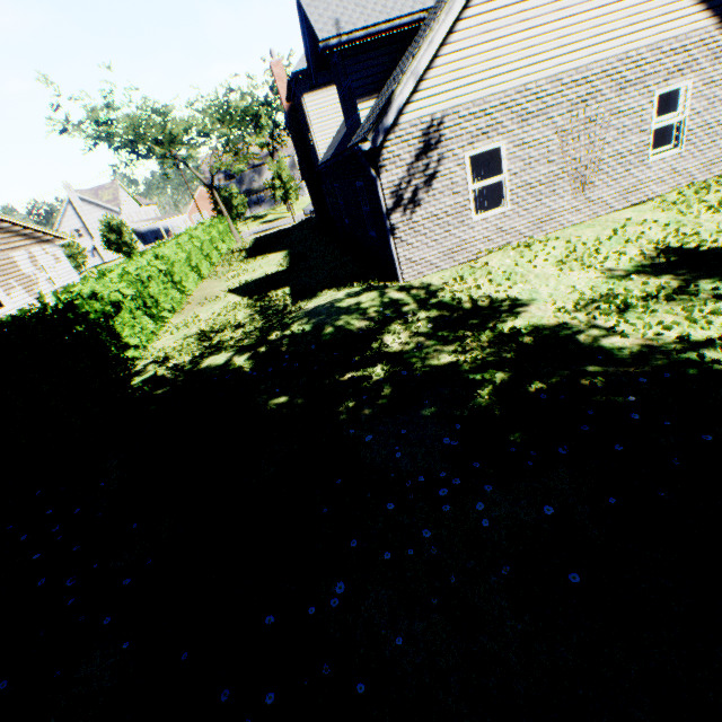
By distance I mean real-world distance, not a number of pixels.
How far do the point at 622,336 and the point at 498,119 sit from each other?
6.19 m

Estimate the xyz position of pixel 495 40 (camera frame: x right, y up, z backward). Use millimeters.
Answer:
(2884, 6866, -7723)

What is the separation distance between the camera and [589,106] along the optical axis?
8672mm

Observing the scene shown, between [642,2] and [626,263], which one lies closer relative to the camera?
[626,263]

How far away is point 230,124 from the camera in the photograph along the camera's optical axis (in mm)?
31547

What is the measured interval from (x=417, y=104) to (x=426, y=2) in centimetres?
239

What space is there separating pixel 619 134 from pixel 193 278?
1740 centimetres

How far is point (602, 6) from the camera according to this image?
7.86 m

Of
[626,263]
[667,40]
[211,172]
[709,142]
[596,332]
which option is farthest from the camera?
[211,172]

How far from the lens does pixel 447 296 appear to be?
784 cm

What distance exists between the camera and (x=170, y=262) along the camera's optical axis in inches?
646

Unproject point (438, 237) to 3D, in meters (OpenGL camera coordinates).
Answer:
(1.99, 3.17, -9.27)

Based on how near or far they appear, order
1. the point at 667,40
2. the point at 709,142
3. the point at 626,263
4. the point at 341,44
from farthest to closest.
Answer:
1. the point at 709,142
2. the point at 667,40
3. the point at 341,44
4. the point at 626,263

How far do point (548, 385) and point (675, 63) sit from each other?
9814 mm

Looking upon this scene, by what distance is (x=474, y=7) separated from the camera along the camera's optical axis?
741 cm

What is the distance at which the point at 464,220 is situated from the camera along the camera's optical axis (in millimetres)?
9227

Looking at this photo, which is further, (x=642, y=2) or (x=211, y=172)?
(x=211, y=172)

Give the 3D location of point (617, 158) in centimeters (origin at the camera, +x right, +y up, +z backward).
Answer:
(664, 524, -934)

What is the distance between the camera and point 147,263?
14.3m

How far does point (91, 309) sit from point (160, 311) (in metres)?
3.42

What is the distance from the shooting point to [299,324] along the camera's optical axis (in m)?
8.32

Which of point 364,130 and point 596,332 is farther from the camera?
point 364,130

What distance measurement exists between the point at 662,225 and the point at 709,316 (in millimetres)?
4310
